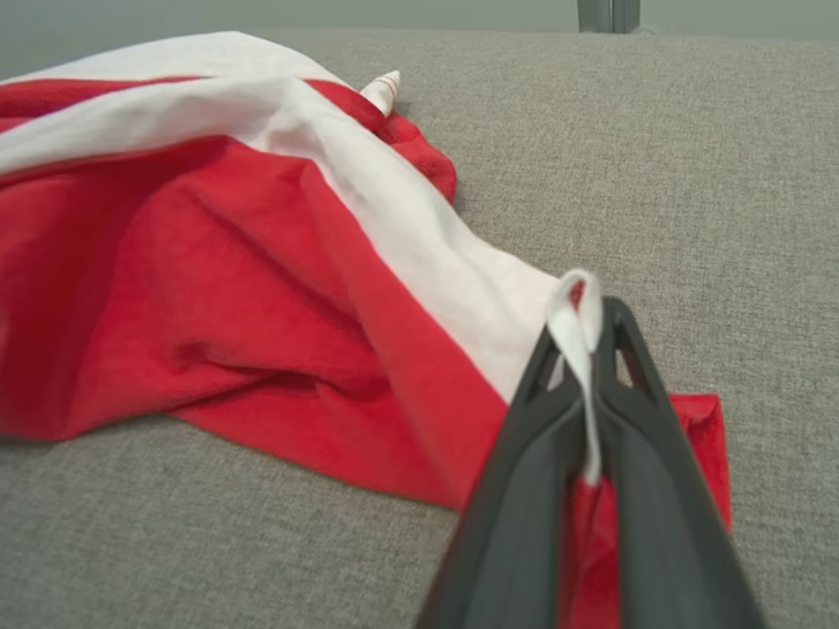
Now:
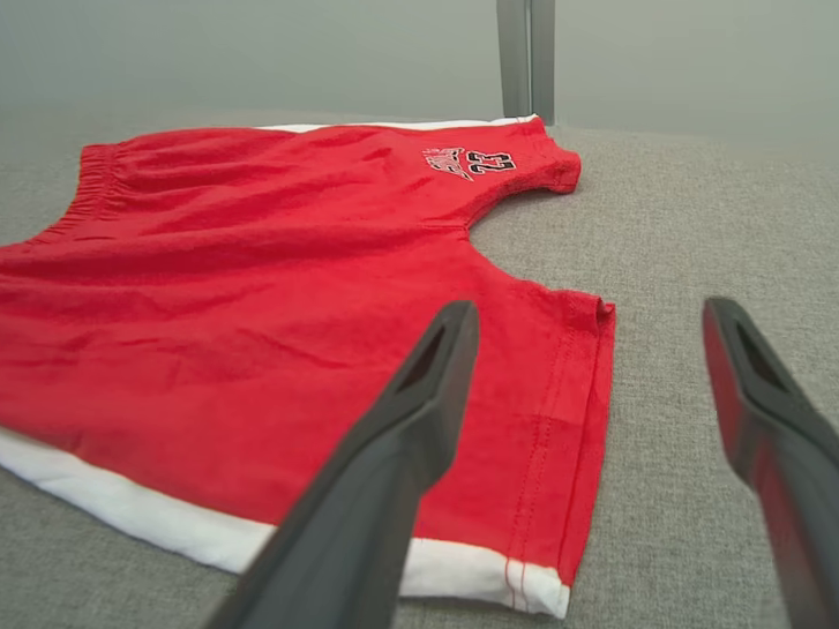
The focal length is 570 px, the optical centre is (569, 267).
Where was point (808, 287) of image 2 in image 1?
out of view
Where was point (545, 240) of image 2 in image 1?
[629, 230]
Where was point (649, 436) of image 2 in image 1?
out of view
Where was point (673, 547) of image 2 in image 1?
out of view
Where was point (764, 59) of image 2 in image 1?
out of view
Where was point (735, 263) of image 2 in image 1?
out of view
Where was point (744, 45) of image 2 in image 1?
out of view
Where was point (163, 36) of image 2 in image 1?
out of view
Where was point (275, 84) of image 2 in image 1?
out of view
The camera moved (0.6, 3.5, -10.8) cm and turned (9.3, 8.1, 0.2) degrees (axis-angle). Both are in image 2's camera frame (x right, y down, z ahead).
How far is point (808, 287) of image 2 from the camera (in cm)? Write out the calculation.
Same point in image 1: out of view, so can't triangulate
Depth by eye ≈ 29.7 cm
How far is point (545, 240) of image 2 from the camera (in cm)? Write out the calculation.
Same point in image 1: (629, 230)
Lens distortion: small
Without the rotation = (629, 230) rotated by (-9.3, -8.1, -0.2) degrees = (548, 323)
Disparity in y = 323 − 240 = 83 px
Pixels from centre = 323 − 267 = 56 px
Depth = (focal length × move down − pixels from centre × move ahead) / disparity = (570 × 3.5 − 56 × (-10.8)) / 83 = (1995 − (-604.8)) / 83 = 2599.8 / 83 = 31.3 cm
